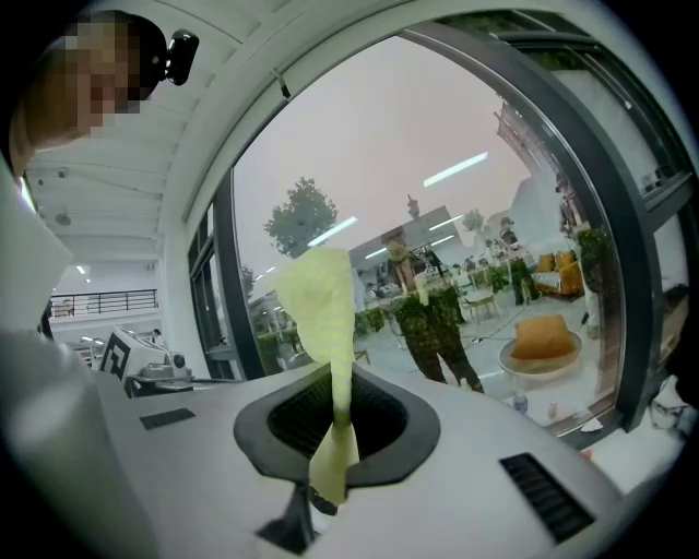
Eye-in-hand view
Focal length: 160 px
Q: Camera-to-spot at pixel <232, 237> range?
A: ~95.6 cm
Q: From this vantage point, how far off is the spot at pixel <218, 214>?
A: ~90.9 cm
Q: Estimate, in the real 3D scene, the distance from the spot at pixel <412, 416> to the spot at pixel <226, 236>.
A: ~123.9 cm
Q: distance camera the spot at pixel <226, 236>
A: ~92.3 cm
